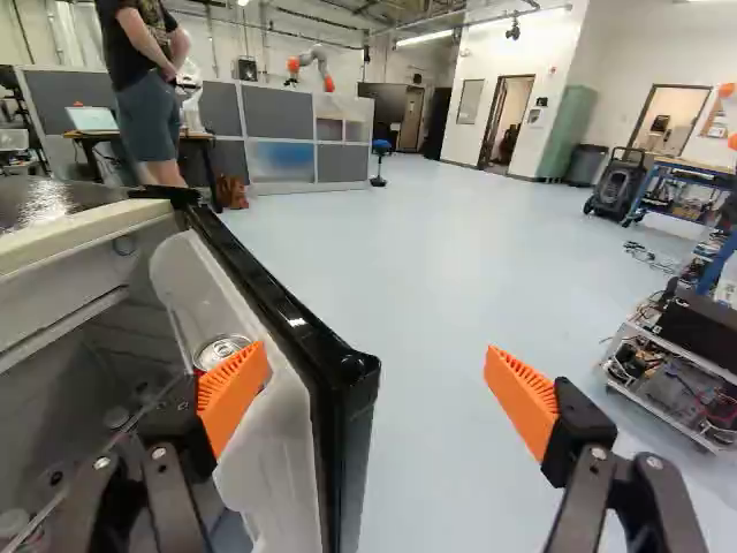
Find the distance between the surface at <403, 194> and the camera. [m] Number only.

4.300

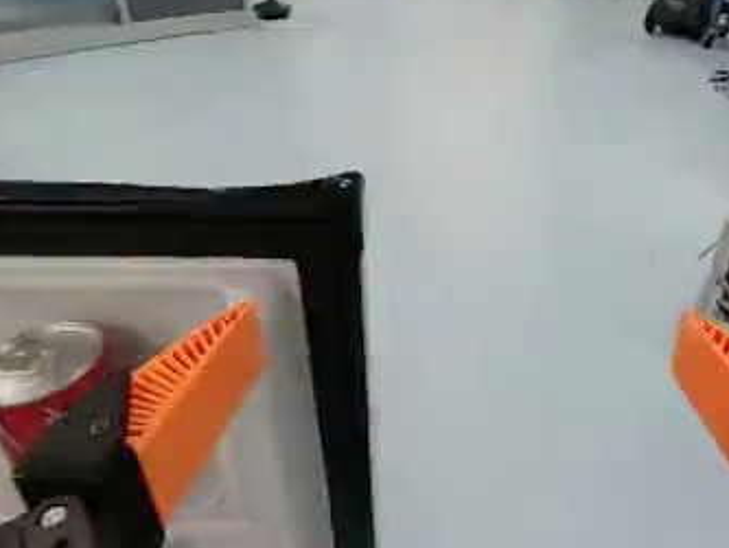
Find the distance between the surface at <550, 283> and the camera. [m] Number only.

1.475

